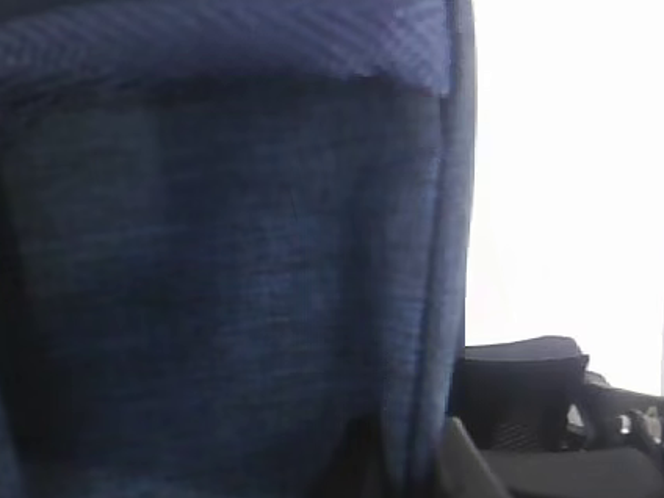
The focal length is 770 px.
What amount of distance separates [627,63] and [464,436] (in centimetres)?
55.0

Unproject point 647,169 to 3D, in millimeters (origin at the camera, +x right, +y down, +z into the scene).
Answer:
(296, -74, 707)

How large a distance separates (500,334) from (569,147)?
17.6 cm

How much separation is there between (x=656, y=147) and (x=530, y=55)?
24.1 cm

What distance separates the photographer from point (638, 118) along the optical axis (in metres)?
0.667

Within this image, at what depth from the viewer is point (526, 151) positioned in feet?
1.769

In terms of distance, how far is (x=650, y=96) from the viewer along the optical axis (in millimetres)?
628

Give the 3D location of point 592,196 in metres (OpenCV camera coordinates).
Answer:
(0.212, -0.043, 0.616)

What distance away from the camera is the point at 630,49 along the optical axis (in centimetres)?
56.8

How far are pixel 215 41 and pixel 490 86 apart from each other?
0.436 meters

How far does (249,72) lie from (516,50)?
0.473m

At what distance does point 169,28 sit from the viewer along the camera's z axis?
0.095m

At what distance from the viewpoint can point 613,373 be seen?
63.5cm

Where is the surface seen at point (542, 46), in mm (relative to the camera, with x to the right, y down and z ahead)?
(155, -149, 563)

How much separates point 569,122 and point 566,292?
132mm

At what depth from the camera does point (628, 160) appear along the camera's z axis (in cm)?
67.4

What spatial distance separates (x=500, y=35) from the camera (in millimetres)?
518

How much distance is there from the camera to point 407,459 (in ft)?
0.335
